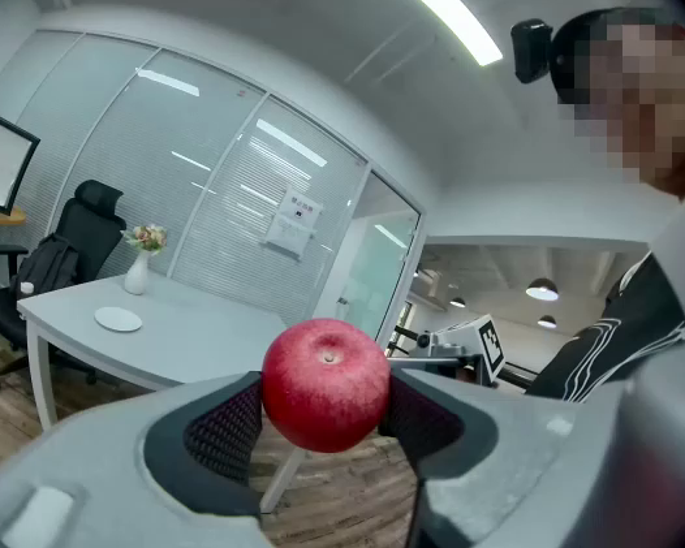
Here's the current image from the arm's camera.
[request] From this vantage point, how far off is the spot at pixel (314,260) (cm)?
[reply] 165.3 centimetres
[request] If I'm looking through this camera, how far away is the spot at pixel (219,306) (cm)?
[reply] 104.5 centimetres
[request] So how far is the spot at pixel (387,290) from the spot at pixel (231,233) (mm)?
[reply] 1670 millimetres
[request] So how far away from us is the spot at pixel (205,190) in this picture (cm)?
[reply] 115.1 centimetres
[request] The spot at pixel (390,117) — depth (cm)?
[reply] 197.4 centimetres
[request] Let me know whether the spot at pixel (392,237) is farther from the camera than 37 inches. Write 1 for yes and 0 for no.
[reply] 1
